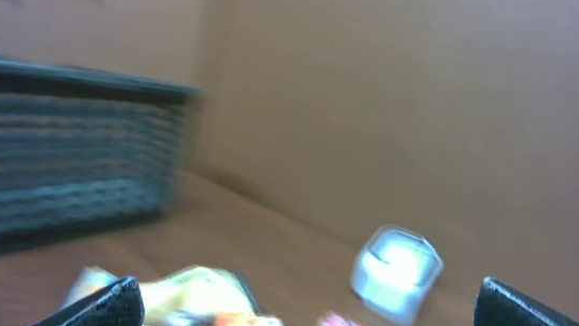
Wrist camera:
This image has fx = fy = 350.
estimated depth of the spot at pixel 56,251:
55.0 cm
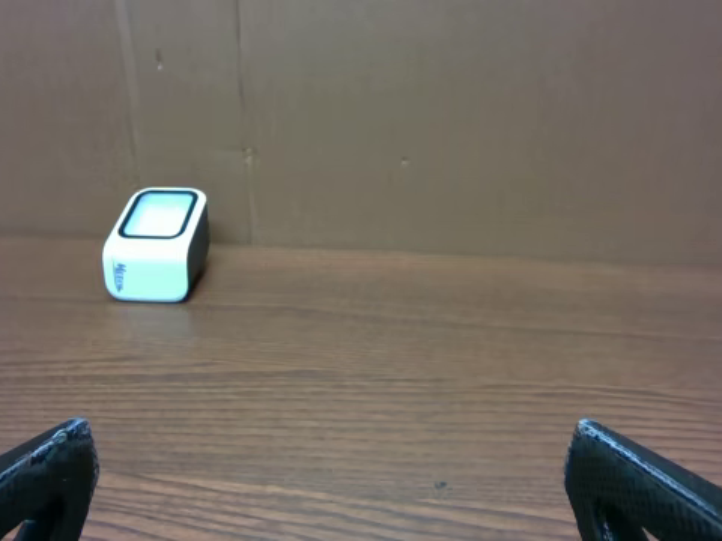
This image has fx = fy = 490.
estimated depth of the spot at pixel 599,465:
8.7 cm
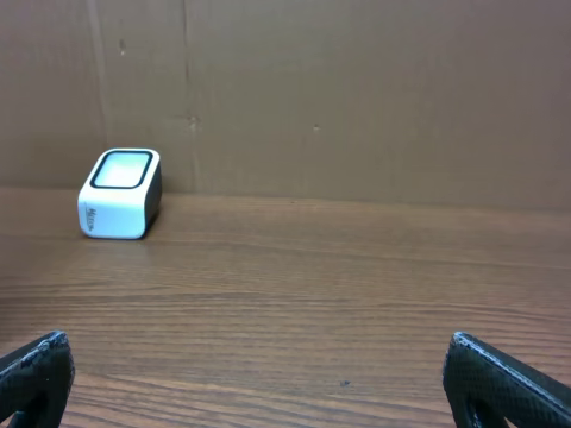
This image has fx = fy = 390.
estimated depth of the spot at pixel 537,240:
54.3 cm
